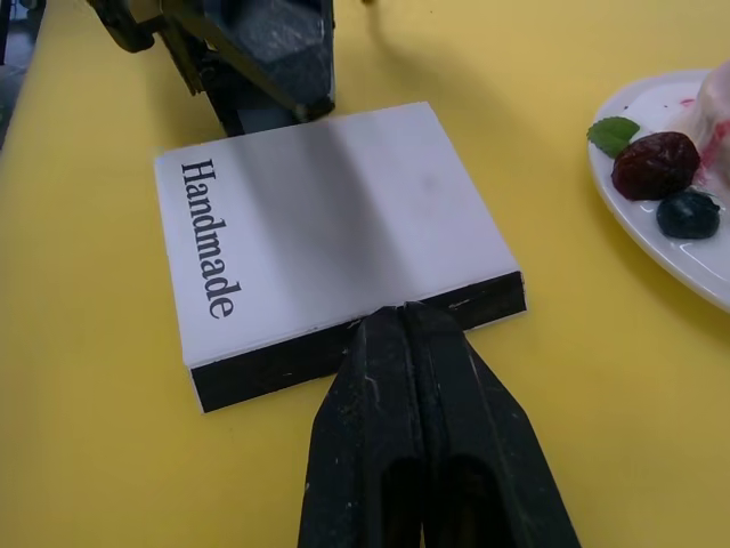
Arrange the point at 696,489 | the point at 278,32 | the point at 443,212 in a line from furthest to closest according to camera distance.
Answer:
1. the point at 443,212
2. the point at 696,489
3. the point at 278,32

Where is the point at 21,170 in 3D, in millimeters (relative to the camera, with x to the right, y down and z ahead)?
(-106, -32, 136)

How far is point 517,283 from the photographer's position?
4.25 inches

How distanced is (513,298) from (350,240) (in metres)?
0.04

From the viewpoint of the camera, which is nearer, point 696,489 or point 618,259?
point 696,489

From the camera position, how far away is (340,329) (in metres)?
0.10

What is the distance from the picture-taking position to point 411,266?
106mm

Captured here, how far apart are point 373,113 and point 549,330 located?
0.08 metres

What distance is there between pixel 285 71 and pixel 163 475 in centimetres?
7.7

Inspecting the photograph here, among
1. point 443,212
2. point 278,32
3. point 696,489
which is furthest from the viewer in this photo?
point 443,212

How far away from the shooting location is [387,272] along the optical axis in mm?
105

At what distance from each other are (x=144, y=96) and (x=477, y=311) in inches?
5.43

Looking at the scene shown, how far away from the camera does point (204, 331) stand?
94 mm

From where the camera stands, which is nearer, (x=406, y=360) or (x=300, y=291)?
(x=406, y=360)

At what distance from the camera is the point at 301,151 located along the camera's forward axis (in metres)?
0.12

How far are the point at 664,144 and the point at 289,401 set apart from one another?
0.12 metres

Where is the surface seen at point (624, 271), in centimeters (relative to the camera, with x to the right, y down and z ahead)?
(6.8, -0.1, 11.9)

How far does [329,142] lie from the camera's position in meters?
0.13

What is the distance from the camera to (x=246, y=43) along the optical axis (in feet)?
0.21

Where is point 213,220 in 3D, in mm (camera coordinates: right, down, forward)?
(-37, -13, 109)

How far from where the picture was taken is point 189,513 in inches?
3.25

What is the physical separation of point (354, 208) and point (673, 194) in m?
0.09

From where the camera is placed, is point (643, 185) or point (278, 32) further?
point (643, 185)
